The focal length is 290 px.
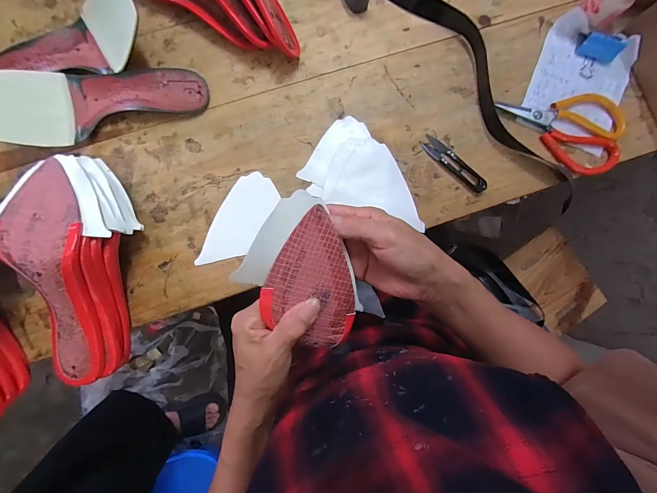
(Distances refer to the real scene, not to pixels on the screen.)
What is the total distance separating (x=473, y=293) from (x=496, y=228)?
95.3cm

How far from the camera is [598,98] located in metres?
0.405

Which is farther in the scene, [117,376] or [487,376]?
[117,376]

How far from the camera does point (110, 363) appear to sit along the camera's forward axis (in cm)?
33.3

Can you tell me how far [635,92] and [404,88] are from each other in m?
0.341

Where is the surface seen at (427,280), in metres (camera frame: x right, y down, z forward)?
(0.087, 0.030, 0.260)

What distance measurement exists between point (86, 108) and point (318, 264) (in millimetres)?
364

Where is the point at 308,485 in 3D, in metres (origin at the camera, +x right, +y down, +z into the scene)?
(-0.013, 0.148, 0.183)

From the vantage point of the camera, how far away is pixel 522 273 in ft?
1.995

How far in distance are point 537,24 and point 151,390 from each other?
1.344 meters

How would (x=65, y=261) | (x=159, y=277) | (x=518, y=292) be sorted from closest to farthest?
1. (x=65, y=261)
2. (x=159, y=277)
3. (x=518, y=292)

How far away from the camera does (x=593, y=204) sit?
784 millimetres

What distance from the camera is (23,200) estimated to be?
0.996 ft

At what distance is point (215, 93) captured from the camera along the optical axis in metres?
0.384

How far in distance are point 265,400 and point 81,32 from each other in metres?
0.489

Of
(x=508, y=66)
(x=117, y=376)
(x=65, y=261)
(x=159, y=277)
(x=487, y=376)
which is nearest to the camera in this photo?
(x=487, y=376)

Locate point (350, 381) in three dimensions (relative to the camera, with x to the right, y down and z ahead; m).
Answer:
(0.020, 0.120, 0.262)

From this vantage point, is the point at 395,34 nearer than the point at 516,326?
No

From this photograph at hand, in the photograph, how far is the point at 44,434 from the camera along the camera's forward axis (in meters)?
1.021

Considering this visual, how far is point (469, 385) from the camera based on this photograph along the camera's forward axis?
0.729 ft

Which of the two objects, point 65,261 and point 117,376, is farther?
point 117,376

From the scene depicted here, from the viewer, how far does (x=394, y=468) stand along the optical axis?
187 millimetres

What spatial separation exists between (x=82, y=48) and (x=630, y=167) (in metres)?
1.069
